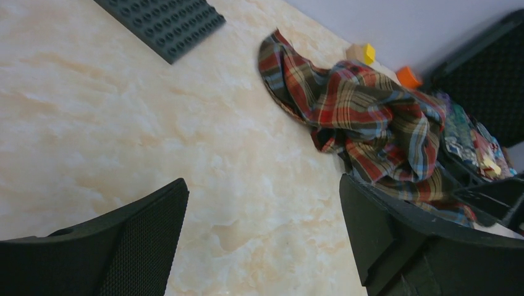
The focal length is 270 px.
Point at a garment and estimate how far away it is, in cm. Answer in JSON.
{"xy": [376, 120], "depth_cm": 34.2}
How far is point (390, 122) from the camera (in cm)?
36.6
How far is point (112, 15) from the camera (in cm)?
29.5
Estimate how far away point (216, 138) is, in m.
0.304
